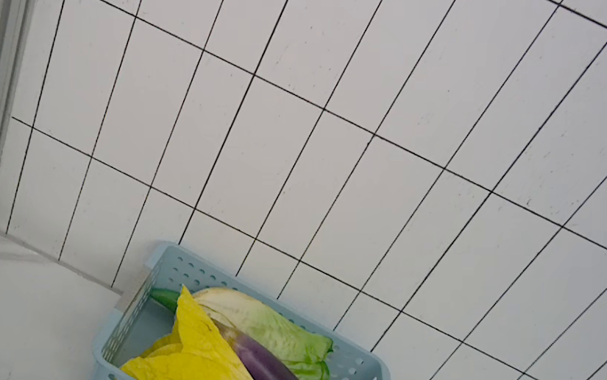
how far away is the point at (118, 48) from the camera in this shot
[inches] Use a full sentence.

From the look of it, the point at (118, 48) is 19.3 in from the camera.

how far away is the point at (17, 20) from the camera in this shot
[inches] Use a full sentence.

From the look of it, the point at (17, 20) is 17.9 in from the camera.

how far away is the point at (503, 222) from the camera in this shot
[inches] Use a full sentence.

From the look of it, the point at (503, 222) is 23.0 in from the camera.

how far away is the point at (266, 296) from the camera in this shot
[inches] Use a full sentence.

From the look of it, the point at (266, 296) is 23.4 in from the camera.

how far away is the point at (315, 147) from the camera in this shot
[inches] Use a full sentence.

From the look of it, the point at (315, 147) is 21.4 in from the camera.

